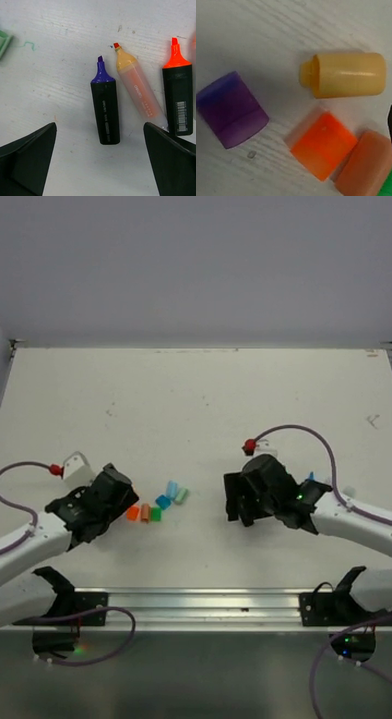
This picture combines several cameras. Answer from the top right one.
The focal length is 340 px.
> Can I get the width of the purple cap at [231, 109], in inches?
1.0 inches
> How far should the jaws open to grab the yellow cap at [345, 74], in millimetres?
24 millimetres
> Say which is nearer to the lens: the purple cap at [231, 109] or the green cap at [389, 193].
the purple cap
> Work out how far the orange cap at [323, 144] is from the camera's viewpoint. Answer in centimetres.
17.8 centimetres
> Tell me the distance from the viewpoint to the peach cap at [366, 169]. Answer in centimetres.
18.5 centimetres
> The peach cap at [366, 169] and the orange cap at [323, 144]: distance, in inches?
1.2 inches
